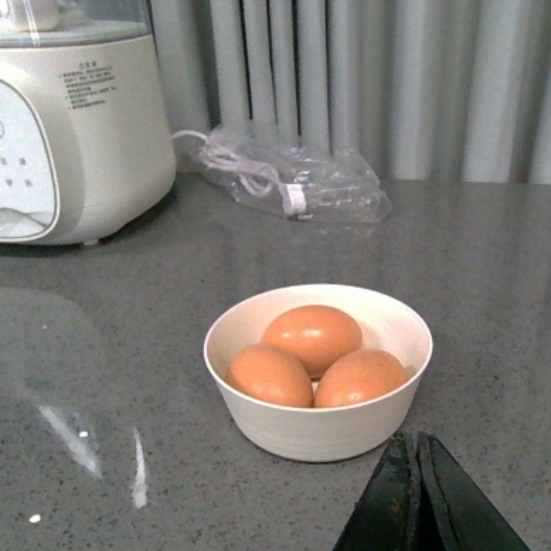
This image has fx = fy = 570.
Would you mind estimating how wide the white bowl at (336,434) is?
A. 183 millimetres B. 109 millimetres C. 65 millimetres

B. 109 millimetres

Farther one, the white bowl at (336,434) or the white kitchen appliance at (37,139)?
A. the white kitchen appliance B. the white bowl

A. the white kitchen appliance

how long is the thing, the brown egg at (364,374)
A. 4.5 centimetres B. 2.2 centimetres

A. 4.5 centimetres

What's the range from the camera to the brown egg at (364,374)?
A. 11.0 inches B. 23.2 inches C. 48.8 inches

A. 11.0 inches

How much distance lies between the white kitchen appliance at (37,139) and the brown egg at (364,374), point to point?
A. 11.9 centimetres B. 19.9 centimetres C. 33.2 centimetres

C. 33.2 centimetres

